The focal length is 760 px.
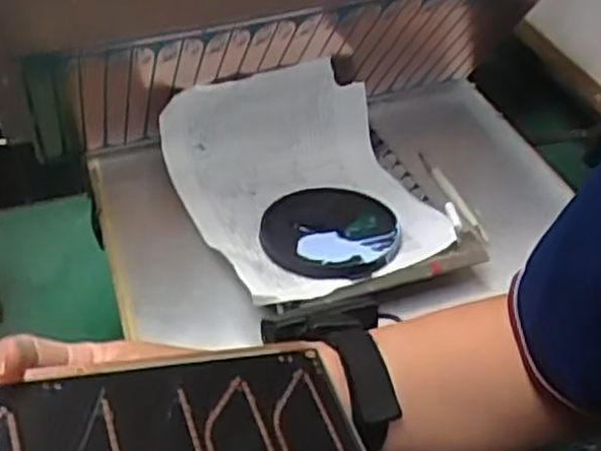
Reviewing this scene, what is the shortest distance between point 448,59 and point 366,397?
497 millimetres

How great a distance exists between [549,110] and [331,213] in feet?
2.64

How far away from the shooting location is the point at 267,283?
0.61 m

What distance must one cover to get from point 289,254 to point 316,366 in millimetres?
255

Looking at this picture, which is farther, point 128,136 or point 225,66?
point 128,136

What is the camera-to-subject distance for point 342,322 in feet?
1.48

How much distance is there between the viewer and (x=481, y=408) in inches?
16.24

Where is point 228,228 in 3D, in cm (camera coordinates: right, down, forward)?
(-6.3, 0.2, 67.1)

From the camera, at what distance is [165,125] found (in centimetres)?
69.5

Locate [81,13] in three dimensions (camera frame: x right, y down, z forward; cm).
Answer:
(-18.9, -18.3, 65.9)

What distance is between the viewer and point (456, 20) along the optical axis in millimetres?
712

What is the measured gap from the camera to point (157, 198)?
31.76 inches

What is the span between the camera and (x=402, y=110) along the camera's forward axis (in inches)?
34.92

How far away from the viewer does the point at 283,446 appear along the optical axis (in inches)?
13.93

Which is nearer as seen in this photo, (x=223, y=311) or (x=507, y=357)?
(x=507, y=357)

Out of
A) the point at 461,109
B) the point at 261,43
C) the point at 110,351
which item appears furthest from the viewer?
the point at 461,109

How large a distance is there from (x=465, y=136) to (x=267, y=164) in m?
0.23

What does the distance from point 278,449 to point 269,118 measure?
43.8 centimetres

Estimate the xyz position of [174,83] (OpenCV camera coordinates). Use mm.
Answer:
(-110, -124, 665)

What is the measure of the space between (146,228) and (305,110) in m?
0.20

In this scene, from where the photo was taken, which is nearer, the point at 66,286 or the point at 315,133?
the point at 315,133

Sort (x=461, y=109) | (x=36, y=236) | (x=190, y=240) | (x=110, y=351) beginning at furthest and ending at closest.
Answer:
(x=36, y=236) → (x=461, y=109) → (x=190, y=240) → (x=110, y=351)

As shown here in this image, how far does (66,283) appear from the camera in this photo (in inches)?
56.05
